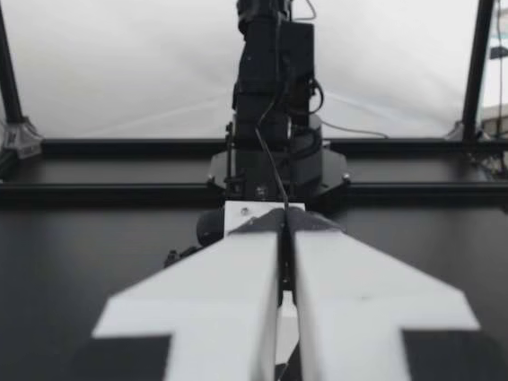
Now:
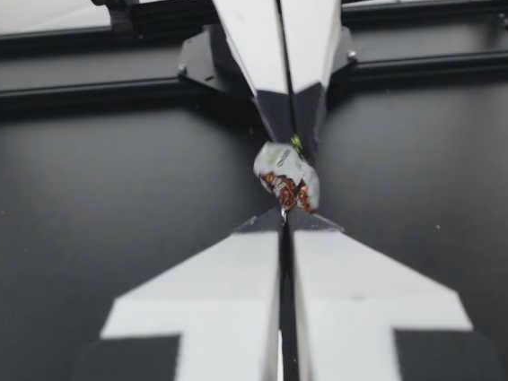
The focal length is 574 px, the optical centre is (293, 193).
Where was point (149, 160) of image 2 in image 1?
[181, 247]
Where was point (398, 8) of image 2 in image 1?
[386, 142]
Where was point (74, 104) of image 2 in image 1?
[118, 199]
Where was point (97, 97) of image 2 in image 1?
[138, 194]
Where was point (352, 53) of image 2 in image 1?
[346, 175]
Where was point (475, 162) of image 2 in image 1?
[440, 266]
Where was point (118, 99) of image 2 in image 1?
[155, 197]
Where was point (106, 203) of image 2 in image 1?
[146, 277]
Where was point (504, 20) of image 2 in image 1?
[471, 158]
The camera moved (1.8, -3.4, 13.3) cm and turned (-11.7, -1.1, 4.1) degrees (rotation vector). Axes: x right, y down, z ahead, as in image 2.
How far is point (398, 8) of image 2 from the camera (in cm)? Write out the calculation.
Same point in image 1: (386, 142)
Lens distortion: small
Without the rotation = (386, 142) rotated by (11.7, 1.1, -4.1) degrees = (393, 12)
Shift in x = 393 - 398 = -5 px, too small to triangulate
Depth by eye: about 74.5 cm
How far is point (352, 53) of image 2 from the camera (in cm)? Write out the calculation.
Same point in image 1: (346, 175)
Lens distortion: small
Without the rotation = (346, 175) rotated by (11.7, 1.1, -4.1) degrees = (353, 51)
Shift in y = 51 - 53 = -2 px, too small to triangulate
Depth by eye: about 62.9 cm
